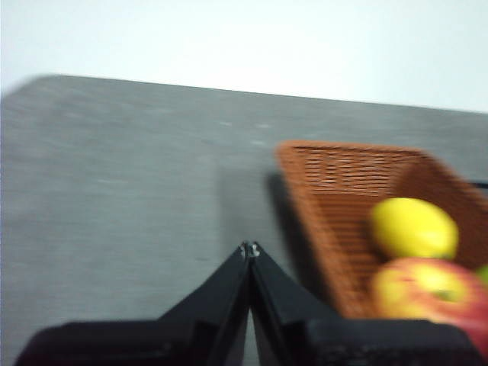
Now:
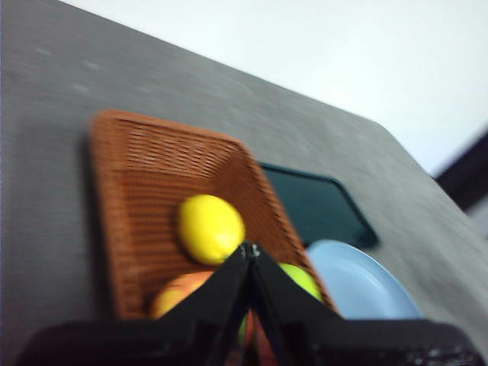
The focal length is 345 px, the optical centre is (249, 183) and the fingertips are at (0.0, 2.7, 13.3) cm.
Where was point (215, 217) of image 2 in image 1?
[416, 215]
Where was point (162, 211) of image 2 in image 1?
[352, 226]
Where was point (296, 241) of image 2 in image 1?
out of view
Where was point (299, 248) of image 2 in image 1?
out of view
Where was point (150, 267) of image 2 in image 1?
[357, 274]
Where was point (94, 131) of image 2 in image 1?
[277, 161]
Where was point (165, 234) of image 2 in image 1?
[361, 245]
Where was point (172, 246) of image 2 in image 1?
[370, 257]
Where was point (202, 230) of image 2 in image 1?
[403, 230]
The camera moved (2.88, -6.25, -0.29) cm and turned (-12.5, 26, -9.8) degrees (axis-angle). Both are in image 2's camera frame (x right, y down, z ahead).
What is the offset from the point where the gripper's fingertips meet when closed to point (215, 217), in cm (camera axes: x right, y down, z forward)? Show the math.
In image 1: (416, 215)
Lens distortion: small
Without the rotation = (416, 215) rotated by (12.5, -26, 9.8) degrees = (247, 152)
Disparity in y = 152 − 217 = -65 px
Pixels from centre = 152 − 183 = -31 px
Depth = (focal length × move down − pixels from centre × move ahead) ÷ disparity = (345 × (-6.25) − (-31) × (-0.29)) ÷ (-65) = (-2156.25 − 8.99) ÷ (-65) = -2165.24 ÷ (-65) = 33.3 cm
Right of the camera = (x − centre x) × depth ÷ focal length = (215 − 249) × 33.3 ÷ 345 = -3.3 cm
Down from the camera = (y − centre y) × depth ÷ focal length = (217 − 183) × 33.3 ÷ 345 = 3.3 cm
From the fingertips = (right, down, depth) − fingertips = (-3.3, 3.3, 33.3) − (0.0, 2.7, 13.3) = (-3.3, 0.6, 20.0) cm
Between the fingers? no
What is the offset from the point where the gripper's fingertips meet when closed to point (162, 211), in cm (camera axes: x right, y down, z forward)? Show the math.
In image 1: (352, 226)
Lens distortion: small
Without the rotation = (352, 226) rotated by (12.5, -26, 9.8) degrees = (190, 152)
Disparity in y = 152 − 211 = -59 px
Pixels from centre = 152 − 183 = -31 px
Depth = (focal length × move down − pixels from centre × move ahead) ÷ disparity = (345 × (-6.25) − (-31) × (-0.29)) ÷ (-59) = (-2156.25 − 8.99) ÷ (-59) = -2165.24 ÷ (-59) = 36.7 cm
Right of the camera = (x − centre x) × depth ÷ focal length = (162 − 249) × 36.7 ÷ 345 = -9.3 cm
Down from the camera = (y − centre y) × depth ÷ focal length = (211 − 183) × 36.7 ÷ 345 = 3.0 cm
From the fingertips = (right, down, depth) − fingertips = (-9.3, 3.0, 36.7) − (0.0, 2.7, 13.3) = (-9.3, 0.3, 23.4) cm
Between the fingers? no
